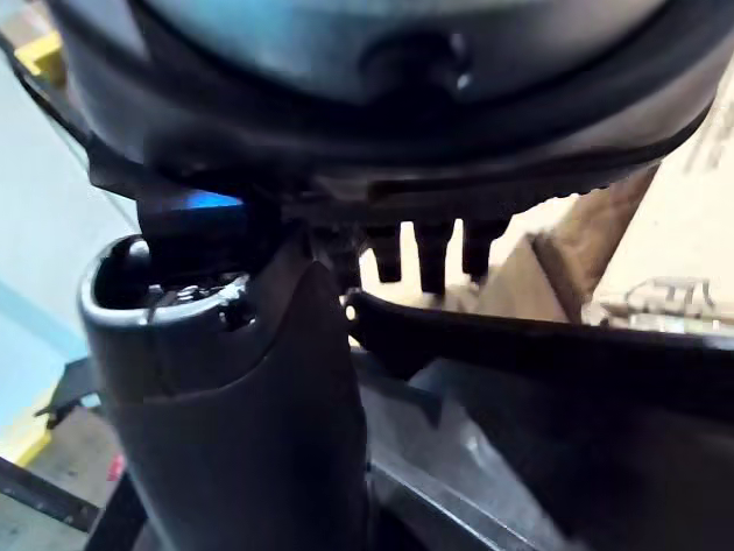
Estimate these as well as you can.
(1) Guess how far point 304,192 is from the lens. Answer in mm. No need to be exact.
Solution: Depth: 62 mm.
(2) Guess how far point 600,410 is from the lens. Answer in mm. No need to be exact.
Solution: Depth: 92 mm.
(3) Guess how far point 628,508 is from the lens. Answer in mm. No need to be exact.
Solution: Depth: 81 mm.
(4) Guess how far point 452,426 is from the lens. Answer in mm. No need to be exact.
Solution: Depth: 102 mm.
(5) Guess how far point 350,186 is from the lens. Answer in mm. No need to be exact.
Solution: Depth: 61 mm.
